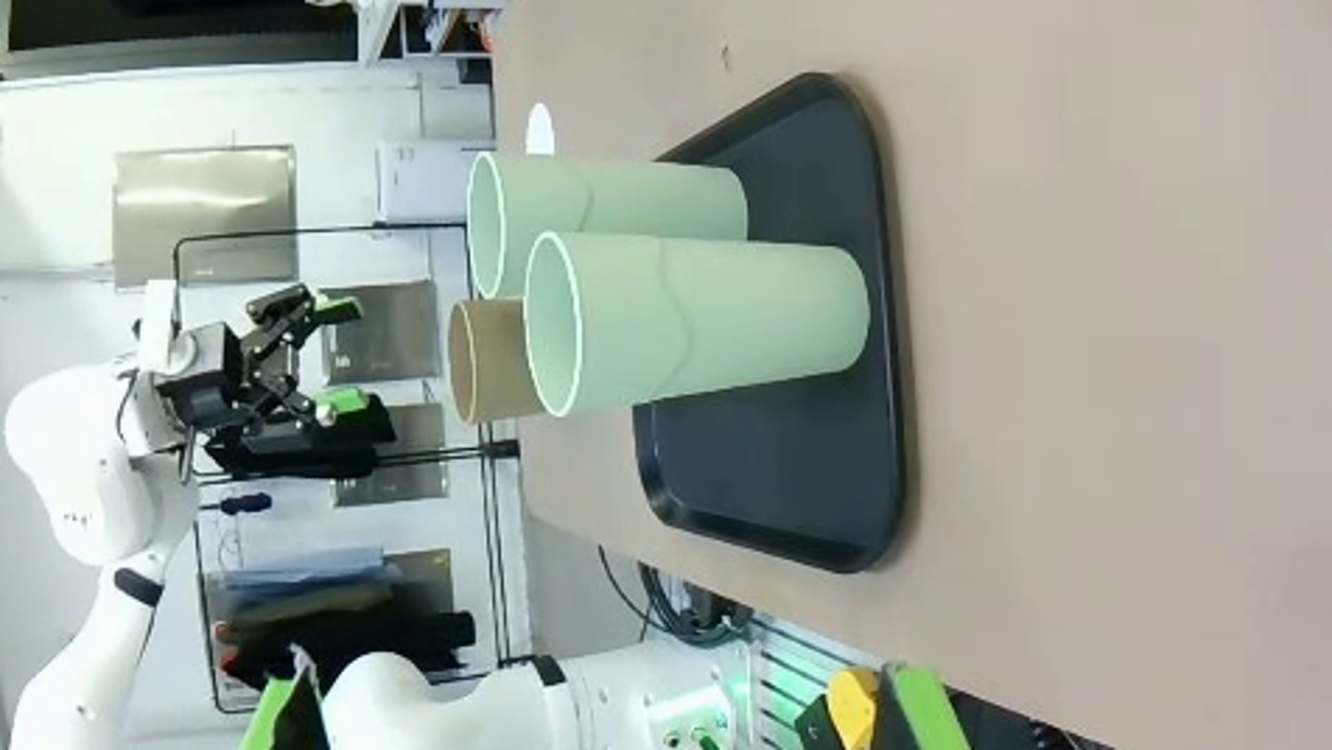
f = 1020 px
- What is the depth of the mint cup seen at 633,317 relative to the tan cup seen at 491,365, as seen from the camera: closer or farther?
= closer
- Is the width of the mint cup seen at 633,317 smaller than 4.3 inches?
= Yes.
